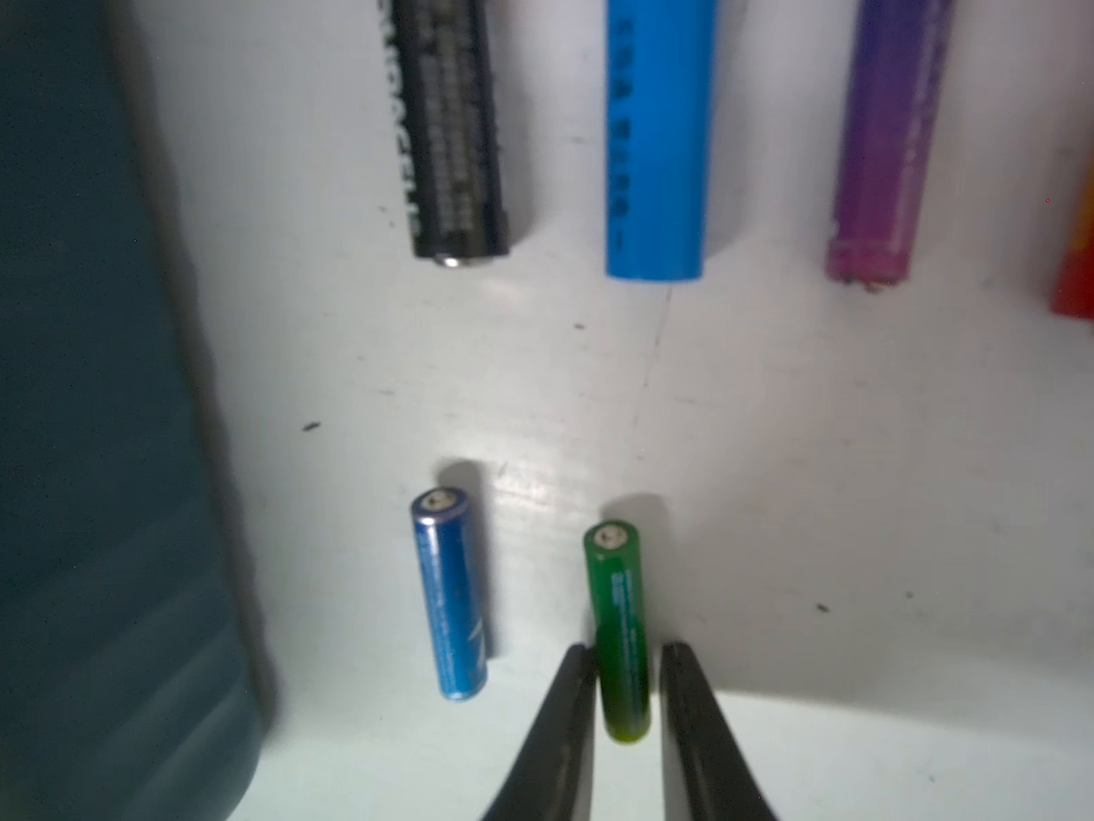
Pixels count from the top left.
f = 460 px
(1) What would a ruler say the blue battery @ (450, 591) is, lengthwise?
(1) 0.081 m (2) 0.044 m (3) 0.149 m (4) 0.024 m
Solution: (2)
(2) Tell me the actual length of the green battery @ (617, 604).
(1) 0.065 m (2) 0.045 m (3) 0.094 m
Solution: (2)
